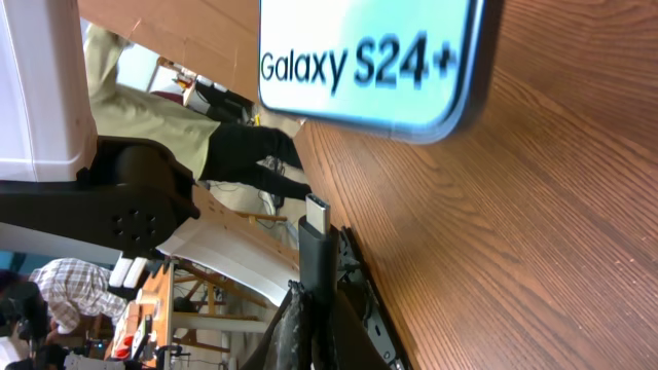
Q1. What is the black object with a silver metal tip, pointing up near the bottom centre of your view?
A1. It is the plug end of a cable.

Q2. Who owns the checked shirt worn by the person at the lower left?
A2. I can't tell from the photo.

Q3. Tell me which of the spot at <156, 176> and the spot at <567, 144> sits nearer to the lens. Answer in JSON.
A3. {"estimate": "spot at <156, 176>"}

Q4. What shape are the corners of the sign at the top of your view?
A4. They are rounded.

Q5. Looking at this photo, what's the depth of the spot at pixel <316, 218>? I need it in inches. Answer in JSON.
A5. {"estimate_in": 3.4}

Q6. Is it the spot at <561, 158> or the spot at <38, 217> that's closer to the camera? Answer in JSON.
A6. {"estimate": "spot at <38, 217>"}

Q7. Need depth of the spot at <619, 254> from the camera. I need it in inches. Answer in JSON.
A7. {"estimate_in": 12.5}

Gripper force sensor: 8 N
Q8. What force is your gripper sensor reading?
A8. 8 N

